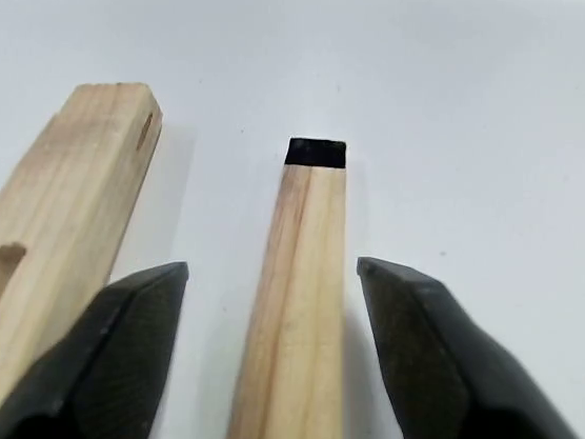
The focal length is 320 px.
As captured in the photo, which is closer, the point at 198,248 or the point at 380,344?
the point at 380,344

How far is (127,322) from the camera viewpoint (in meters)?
0.064

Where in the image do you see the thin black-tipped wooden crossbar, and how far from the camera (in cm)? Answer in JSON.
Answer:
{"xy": [302, 312], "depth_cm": 9.8}

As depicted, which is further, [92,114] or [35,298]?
[92,114]

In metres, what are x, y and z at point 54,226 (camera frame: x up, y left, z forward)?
(-0.003, 0.082, 0.108)

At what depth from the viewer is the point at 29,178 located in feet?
0.400

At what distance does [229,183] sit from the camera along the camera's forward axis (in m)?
0.153

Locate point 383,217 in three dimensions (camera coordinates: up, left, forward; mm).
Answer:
(1, -40, 141)

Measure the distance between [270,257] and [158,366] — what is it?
48mm

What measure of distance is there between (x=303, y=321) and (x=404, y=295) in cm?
3.5

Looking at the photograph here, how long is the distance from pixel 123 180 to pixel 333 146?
3.64 inches

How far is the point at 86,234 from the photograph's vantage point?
4.31 inches

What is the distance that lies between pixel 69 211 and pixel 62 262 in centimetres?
2.2

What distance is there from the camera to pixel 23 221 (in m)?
0.109

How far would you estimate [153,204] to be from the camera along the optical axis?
14.5 cm

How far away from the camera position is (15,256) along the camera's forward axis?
0.104 metres

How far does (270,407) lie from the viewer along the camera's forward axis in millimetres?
82
